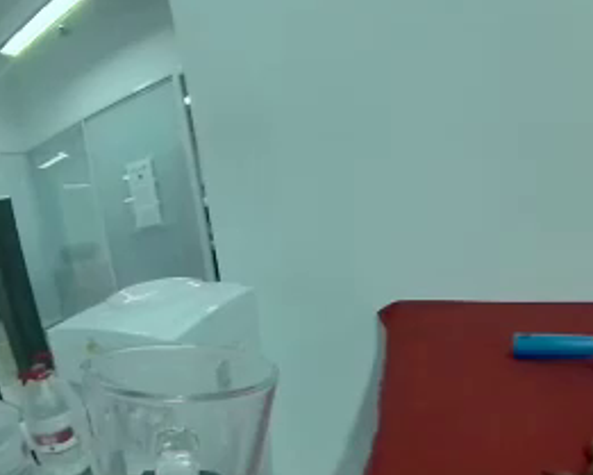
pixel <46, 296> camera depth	139.0 inches.
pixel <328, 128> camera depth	29.2 inches.
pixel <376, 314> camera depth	29.6 inches.
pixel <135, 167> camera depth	122.1 inches.
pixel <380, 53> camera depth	27.6 inches.
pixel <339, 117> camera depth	28.9 inches.
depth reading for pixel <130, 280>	130.2 inches.
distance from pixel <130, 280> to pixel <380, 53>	130.8 inches.
